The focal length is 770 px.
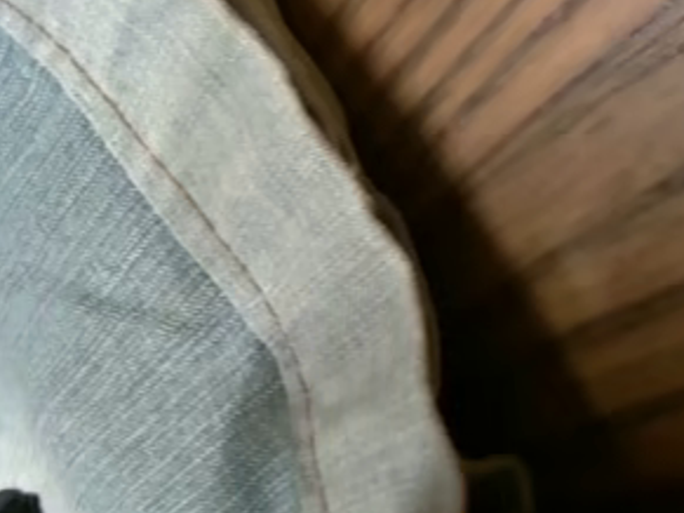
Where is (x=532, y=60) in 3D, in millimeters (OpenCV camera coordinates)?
(18, -18, 72)

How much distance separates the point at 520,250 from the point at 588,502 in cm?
2.9

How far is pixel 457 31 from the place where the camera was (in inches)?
2.99

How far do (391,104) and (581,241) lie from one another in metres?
0.03

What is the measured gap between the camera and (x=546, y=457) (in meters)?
0.09

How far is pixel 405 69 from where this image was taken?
0.267 ft

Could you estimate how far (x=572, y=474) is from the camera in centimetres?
8.4

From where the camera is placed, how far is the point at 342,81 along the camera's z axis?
0.09 metres

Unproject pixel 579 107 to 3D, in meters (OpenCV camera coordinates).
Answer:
(0.022, -0.014, 0.071)

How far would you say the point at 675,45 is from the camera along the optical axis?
0.06 m

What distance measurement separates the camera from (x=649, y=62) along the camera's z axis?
0.07m

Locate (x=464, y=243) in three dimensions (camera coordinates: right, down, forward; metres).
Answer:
(0.013, -0.001, 0.084)

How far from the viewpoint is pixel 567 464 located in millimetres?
84

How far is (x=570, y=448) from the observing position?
0.08 metres
